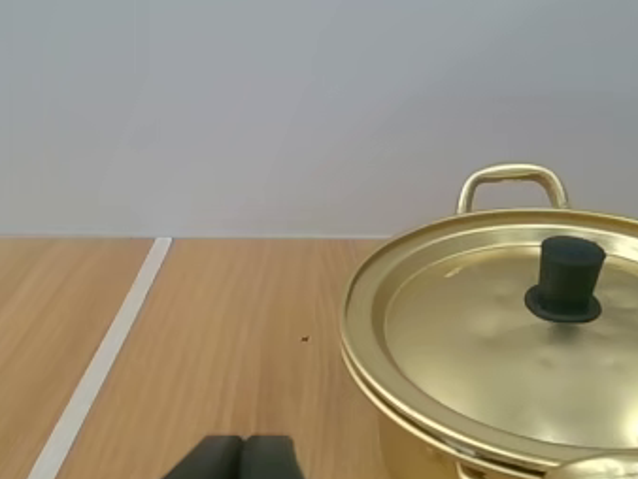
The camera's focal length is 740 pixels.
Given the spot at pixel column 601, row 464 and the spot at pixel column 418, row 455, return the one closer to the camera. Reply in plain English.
The spot at pixel column 601, row 464 is the nearer one.
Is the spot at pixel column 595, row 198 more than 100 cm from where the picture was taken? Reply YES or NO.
NO
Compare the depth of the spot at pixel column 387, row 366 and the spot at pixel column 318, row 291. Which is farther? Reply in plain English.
That would be the spot at pixel column 318, row 291.
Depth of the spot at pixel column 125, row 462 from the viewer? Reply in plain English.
31.0 cm, roughly.
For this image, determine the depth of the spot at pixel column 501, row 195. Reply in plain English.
Maybe 47.3 cm.
